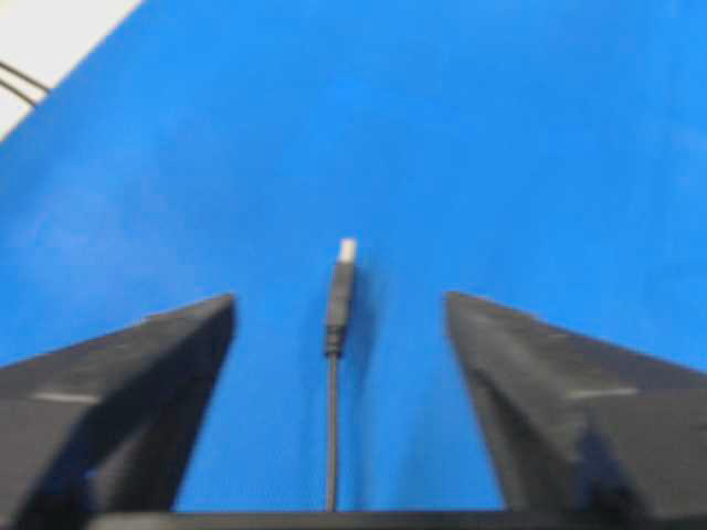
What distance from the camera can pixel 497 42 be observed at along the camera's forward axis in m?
0.350

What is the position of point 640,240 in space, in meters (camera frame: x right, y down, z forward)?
(0.114, -0.014, 0.280)

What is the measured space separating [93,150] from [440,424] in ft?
0.594

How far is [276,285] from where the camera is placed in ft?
0.860

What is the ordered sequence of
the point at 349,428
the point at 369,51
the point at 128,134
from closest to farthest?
the point at 349,428
the point at 128,134
the point at 369,51

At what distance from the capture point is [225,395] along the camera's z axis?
0.773 ft

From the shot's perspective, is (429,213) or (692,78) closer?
(429,213)

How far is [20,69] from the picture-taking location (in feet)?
1.079

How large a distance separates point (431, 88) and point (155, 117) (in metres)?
0.124

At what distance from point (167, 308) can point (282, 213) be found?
0.059 meters

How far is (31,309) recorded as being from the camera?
252 millimetres

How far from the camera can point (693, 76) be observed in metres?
0.339

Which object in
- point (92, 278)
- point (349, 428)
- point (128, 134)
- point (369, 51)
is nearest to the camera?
point (349, 428)

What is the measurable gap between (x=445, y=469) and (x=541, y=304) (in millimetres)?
74

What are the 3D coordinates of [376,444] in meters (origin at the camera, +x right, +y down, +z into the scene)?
(0.009, 0.054, 0.227)

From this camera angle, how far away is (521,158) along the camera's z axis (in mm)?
304

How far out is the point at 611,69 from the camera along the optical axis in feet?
1.116

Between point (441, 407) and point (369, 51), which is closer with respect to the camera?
point (441, 407)

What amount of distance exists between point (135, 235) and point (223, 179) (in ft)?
0.141

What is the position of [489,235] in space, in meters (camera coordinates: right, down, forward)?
(0.055, -0.015, 0.279)

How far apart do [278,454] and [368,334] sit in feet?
0.174

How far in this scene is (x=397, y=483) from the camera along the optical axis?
0.724 feet

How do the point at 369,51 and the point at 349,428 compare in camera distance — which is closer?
the point at 349,428
